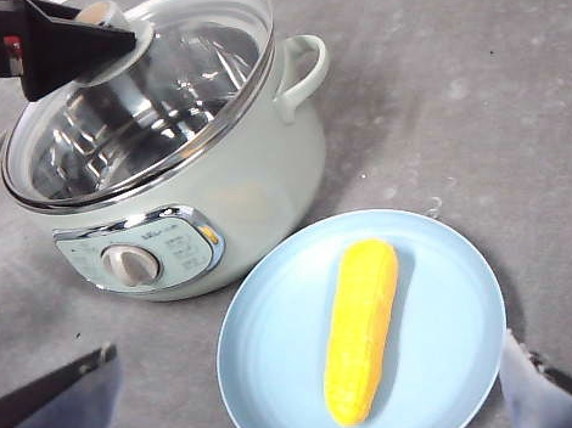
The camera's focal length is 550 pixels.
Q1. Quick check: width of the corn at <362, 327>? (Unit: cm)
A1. Around 3.9 centimeters, I'd say.

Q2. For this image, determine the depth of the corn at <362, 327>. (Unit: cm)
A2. Roughly 34.9 centimeters from the viewpoint.

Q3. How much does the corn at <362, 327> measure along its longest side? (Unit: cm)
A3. It comes to about 12.9 centimeters.

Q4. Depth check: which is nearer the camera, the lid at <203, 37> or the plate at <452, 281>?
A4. The plate, it seems.

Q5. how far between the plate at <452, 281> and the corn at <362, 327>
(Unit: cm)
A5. Roughly 8.0 centimeters.

